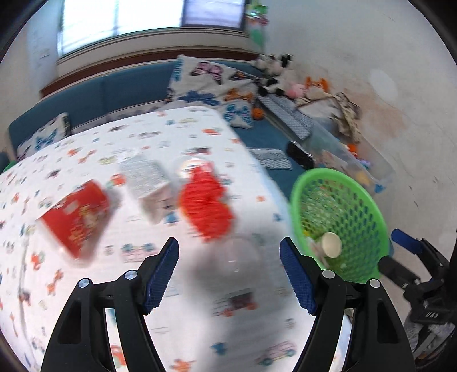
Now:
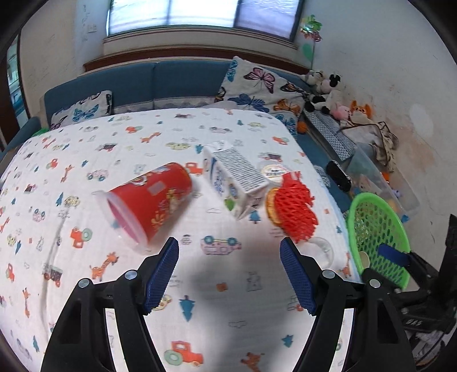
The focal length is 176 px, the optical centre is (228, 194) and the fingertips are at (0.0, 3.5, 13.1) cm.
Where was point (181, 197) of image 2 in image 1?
[97, 212]
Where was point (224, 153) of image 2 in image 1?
[130, 160]
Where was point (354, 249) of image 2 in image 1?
[301, 235]
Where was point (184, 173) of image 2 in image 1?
[97, 189]
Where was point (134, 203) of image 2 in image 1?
[53, 224]
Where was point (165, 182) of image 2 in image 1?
[80, 201]
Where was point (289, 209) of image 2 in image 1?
[190, 206]
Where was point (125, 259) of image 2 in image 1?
[67, 274]
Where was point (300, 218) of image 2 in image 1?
[205, 214]
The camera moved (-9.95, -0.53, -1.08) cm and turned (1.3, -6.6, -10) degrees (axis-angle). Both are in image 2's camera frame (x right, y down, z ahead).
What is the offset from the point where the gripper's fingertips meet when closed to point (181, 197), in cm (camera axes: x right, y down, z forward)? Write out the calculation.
Match in image 1: (97, 212)
Lens distortion: too large to triangulate
Depth by eye ≈ 22.6 cm
Right of the camera = (x − centre x) × depth ÷ focal length = (181 − 228) × 22.6 ÷ 176 = -6.0 cm
Down from the camera = (y − centre y) × depth ÷ focal length = (197 − 194) × 22.6 ÷ 176 = 0.4 cm
Offset = (right, down, depth) − fingertips = (-6.0, 0.4, 22.6) − (0.0, 3.5, 13.1) = (-6.0, -3.1, 9.5) cm
Would the fingertips close on that exact spot? no
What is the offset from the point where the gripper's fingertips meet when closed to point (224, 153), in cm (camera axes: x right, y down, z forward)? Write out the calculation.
Match in image 1: (130, 160)
Lens distortion: too large to triangulate
Depth by eye ≈ 25.1 cm
Right of the camera ≈ -0.5 cm
Down from the camera ≈ -6.0 cm
Offset = (right, down, depth) − fingertips = (-0.5, -6.0, 25.1) − (0.0, 3.5, 13.1) = (-0.5, -9.5, 12.0) cm
Would the fingertips close on that exact spot? no
